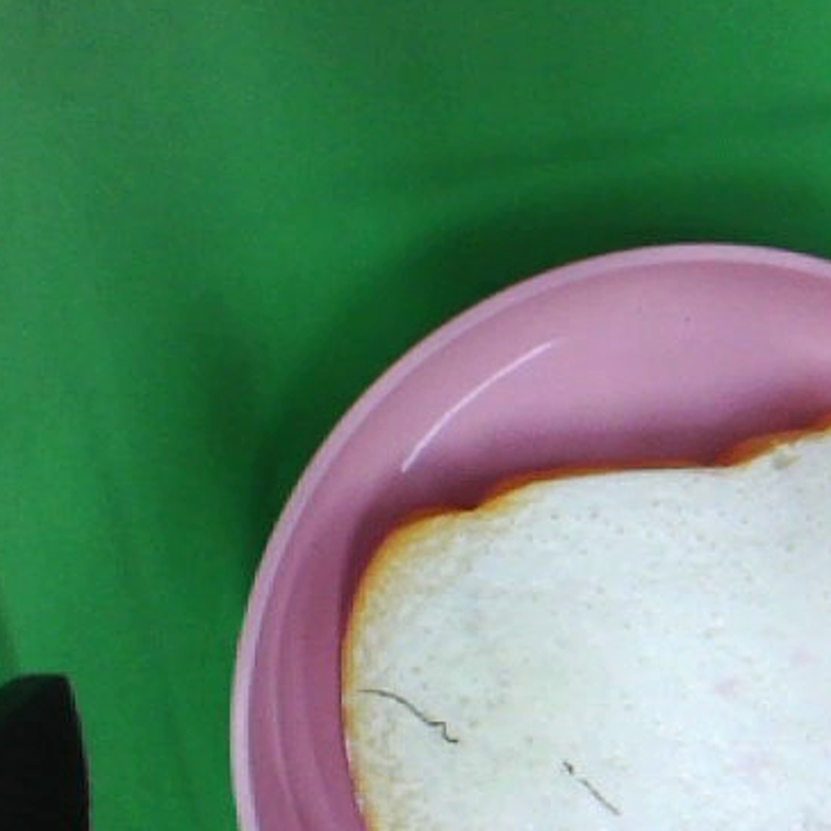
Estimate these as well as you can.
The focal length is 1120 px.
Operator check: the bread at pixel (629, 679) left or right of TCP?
right
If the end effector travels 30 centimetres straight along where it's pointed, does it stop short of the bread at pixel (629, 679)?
No.
